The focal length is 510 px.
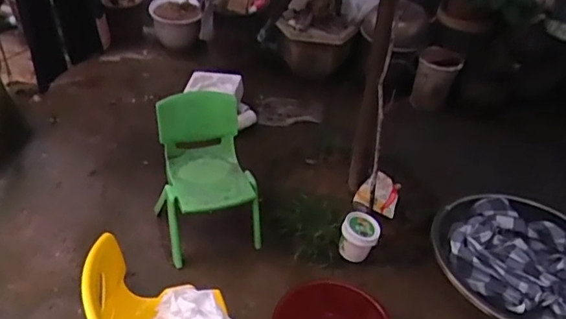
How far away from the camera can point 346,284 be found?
1.58m

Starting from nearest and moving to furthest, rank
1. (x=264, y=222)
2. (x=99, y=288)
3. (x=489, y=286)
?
(x=99, y=288) → (x=489, y=286) → (x=264, y=222)

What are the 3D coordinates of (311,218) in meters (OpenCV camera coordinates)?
(0.094, 0.196, 1.717)

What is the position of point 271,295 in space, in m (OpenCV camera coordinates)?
(-0.038, 0.434, 1.636)

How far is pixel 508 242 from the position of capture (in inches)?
65.23

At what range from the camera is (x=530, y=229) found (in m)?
1.72

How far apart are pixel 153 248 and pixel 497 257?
1.12m

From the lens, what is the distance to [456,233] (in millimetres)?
1693

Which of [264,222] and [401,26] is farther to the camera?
[401,26]

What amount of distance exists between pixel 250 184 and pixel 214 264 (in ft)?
1.02

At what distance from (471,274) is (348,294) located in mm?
384

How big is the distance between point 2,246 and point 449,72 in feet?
5.89

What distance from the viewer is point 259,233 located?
5.652 feet

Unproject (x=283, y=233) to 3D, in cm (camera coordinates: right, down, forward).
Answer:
(0.3, 25.0, 173.0)

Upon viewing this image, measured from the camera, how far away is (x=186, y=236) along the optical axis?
1.69 meters

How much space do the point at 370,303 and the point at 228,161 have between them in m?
0.64

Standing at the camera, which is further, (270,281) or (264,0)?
(264,0)

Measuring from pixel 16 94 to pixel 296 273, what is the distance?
1.39m

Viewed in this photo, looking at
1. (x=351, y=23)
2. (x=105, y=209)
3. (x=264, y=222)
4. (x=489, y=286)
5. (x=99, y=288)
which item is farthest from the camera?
(x=351, y=23)

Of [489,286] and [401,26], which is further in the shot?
[401,26]

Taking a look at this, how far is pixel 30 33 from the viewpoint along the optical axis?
1.63m

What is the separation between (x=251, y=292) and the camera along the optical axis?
1.66 m

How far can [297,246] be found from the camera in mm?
1678
